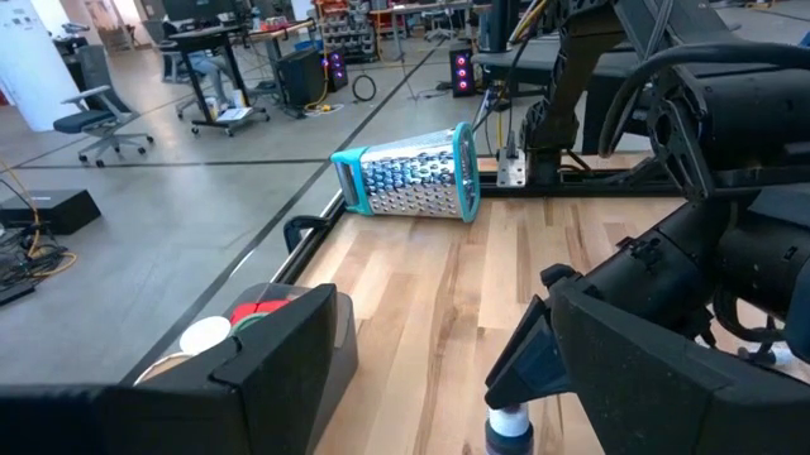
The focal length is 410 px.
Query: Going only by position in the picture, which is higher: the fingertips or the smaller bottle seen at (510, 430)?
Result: the fingertips
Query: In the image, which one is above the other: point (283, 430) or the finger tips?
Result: the finger tips
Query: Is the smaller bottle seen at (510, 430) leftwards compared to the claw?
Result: no
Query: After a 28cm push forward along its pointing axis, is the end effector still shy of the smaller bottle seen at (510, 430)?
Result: no
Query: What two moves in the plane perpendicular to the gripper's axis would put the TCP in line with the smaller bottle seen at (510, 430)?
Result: right: 6.1cm, down: 17.3cm
